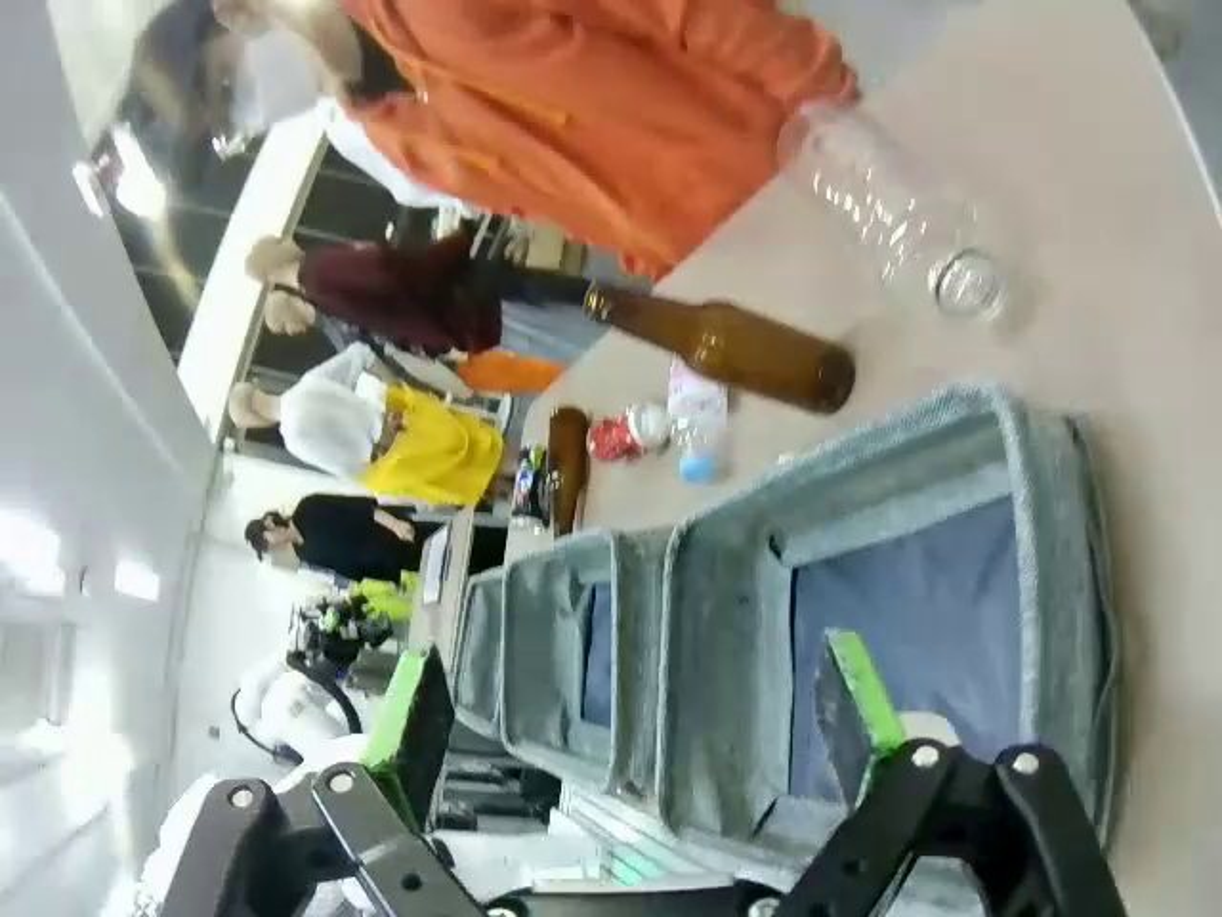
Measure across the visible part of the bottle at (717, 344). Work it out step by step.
Actual size ≈ 4.9 cm
Opposite edges: (706, 375), (733, 305)
Apparent size = √((733 − 706)² + (375 − 305)²) = 75 px
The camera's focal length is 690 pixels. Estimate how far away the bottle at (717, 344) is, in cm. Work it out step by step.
Distance from the camera = focal length × actual size ÷ apparent size = 690 × 4.9 ÷ 75 = 45.1 cm
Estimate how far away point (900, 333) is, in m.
0.424
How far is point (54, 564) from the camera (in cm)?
242.5
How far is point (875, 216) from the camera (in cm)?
46.3
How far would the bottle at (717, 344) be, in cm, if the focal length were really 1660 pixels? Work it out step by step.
Distance from the camera = focal length × actual size ÷ apparent size = 1660 × 4.9 ÷ 75 = 108.5 cm
